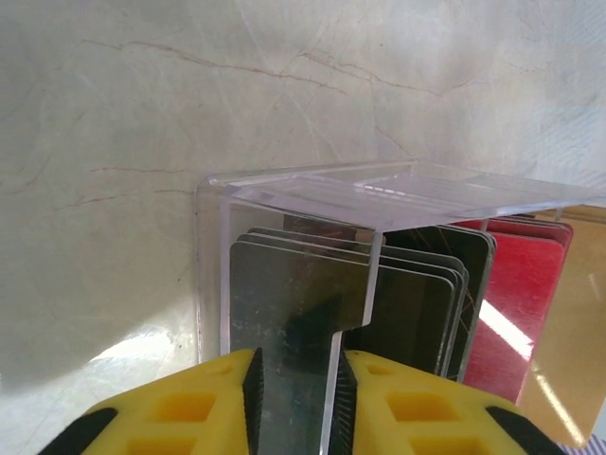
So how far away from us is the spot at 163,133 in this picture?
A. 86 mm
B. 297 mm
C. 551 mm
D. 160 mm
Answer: A. 86 mm
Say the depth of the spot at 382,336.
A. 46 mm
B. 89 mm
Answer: B. 89 mm
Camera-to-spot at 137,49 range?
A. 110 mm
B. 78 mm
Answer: B. 78 mm
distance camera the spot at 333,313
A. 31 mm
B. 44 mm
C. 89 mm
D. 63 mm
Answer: C. 89 mm
